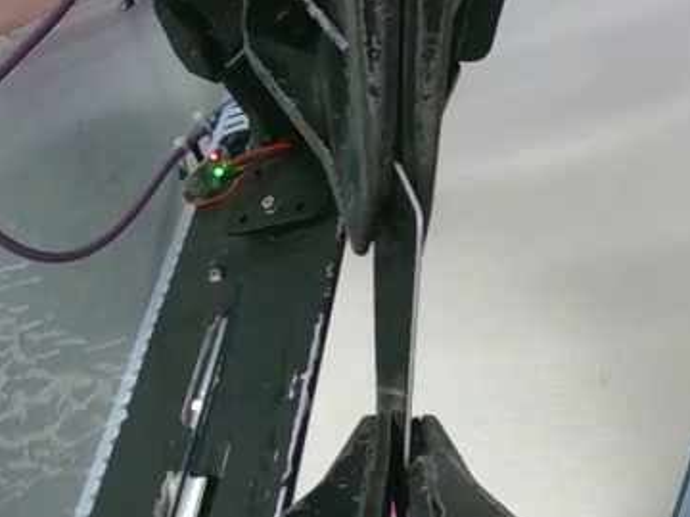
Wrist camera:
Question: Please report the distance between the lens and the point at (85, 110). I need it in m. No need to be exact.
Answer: Looks like 0.73 m.

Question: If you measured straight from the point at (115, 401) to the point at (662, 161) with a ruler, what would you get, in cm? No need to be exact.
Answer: The distance is about 32 cm.

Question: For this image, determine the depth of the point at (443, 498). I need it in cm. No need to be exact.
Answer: Approximately 10 cm.

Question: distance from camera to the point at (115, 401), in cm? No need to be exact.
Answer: Maybe 47 cm.

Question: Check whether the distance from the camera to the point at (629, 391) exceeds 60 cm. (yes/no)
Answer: no

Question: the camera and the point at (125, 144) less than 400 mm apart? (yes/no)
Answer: no

